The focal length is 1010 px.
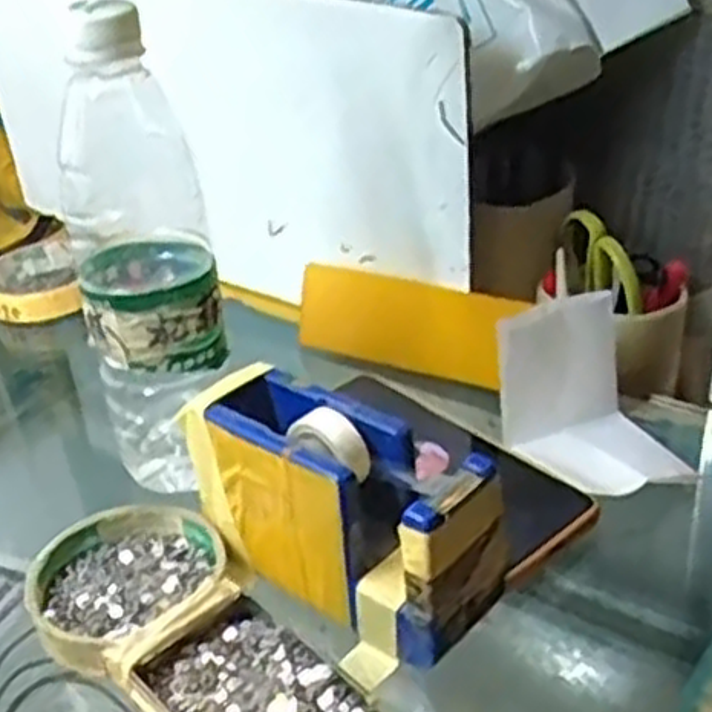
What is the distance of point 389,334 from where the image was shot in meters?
0.596

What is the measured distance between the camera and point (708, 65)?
0.548 m

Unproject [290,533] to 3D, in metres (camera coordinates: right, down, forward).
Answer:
(-0.027, 0.073, 0.411)

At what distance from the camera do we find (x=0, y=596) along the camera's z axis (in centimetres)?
45.3

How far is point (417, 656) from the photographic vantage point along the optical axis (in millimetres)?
387

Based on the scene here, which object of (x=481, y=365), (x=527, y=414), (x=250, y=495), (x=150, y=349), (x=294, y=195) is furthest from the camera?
(x=294, y=195)

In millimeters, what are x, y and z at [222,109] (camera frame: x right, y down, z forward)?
(-82, -151, 624)

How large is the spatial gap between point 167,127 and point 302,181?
0.177m

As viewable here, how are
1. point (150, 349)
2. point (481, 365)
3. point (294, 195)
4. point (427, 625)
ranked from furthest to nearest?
1. point (294, 195)
2. point (481, 365)
3. point (150, 349)
4. point (427, 625)

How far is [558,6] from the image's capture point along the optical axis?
1.743ft

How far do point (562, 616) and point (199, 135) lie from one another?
38.0 cm

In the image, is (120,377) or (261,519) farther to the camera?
(120,377)

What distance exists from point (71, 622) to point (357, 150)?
0.300 metres

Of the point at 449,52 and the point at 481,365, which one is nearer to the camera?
the point at 449,52

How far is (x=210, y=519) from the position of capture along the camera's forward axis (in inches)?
17.53

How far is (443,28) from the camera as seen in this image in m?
0.492

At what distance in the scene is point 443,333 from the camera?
0.575 metres

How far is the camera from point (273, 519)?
414 millimetres

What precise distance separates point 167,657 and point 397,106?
30.2 cm

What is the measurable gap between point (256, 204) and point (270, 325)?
82mm

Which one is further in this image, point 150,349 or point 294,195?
point 294,195

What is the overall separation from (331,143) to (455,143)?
88mm

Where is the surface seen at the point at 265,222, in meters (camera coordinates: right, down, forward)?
(-0.058, -0.086, 0.656)
